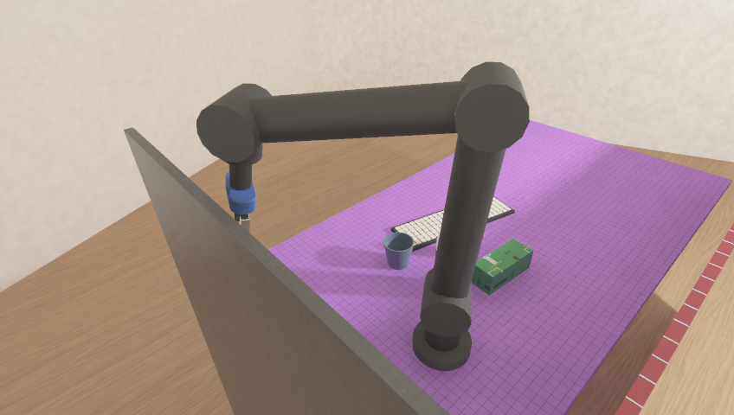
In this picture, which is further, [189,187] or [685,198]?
[685,198]

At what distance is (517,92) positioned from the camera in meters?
0.57

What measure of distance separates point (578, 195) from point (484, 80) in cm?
114.2

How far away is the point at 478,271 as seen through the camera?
1.14 metres

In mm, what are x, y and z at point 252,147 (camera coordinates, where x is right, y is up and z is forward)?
(-198, 104, 705)

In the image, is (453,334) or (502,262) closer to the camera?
(453,334)

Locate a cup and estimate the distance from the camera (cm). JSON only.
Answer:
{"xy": [398, 244], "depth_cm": 126.1}

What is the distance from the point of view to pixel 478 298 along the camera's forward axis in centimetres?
112.8

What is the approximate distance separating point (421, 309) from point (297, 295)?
45.5cm

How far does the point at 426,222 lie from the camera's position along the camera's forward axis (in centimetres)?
139.5

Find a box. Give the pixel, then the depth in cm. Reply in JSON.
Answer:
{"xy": [501, 265], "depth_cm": 113.3}

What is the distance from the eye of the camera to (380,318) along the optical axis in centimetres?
107.9

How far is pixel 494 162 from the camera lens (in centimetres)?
66.8

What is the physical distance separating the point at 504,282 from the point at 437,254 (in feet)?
1.40

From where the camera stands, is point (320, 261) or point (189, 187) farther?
point (320, 261)

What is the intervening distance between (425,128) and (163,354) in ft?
5.84

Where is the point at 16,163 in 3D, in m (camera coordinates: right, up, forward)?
(-1.850, 0.230, 2.152)

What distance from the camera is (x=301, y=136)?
70.1 centimetres

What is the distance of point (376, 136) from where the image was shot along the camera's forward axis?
0.69m
